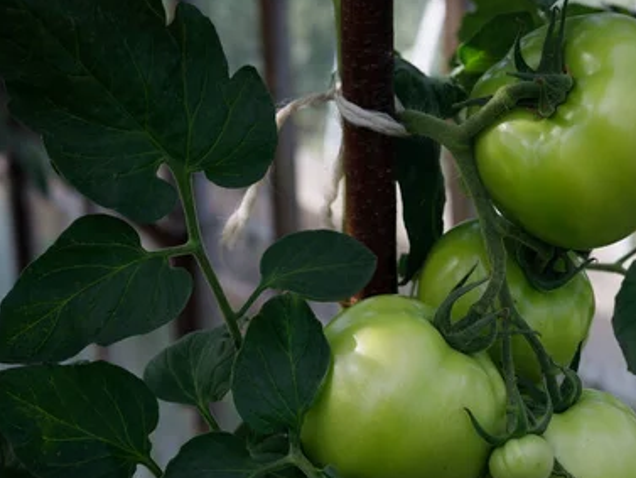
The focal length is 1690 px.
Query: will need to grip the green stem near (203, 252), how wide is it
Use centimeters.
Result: 0.4
